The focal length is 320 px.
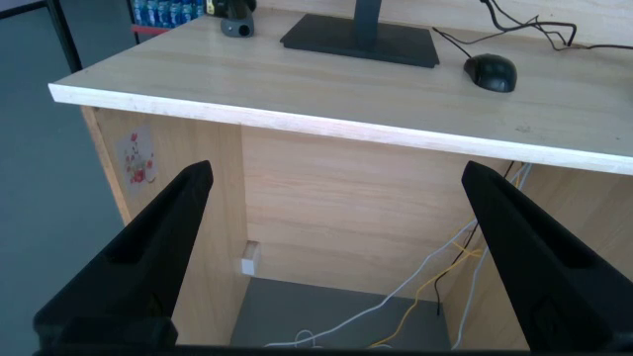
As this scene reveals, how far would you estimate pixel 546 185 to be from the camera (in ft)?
2.315

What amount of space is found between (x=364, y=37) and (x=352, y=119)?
0.792 feet

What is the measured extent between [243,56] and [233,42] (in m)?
0.059

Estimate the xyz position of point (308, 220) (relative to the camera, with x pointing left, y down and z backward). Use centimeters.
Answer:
(1.3, 10.3, -97.1)

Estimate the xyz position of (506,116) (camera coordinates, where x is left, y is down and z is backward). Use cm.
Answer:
(-20.3, -7.3, -33.1)

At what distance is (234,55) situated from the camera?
1.328 ft

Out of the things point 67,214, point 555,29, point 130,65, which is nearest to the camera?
point 130,65

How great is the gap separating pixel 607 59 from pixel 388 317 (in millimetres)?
896

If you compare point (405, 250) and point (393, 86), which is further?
point (405, 250)

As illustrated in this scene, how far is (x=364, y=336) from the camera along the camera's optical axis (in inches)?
41.35

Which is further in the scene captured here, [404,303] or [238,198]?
[404,303]

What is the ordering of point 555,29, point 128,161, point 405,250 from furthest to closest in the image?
point 405,250 > point 555,29 > point 128,161

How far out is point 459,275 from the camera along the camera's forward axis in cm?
103.4

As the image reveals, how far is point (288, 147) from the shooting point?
32.21 inches

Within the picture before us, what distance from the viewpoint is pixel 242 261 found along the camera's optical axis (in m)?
1.019

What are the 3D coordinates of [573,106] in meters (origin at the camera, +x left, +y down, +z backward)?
(-0.304, -0.094, -0.367)

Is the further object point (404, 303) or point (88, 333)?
point (404, 303)

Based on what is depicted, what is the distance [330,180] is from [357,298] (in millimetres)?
493

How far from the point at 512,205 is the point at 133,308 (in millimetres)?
111

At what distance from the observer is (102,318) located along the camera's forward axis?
0.064 m

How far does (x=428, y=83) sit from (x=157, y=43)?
1.191 feet

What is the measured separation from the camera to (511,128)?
0.312 meters

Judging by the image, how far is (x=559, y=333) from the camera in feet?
0.254
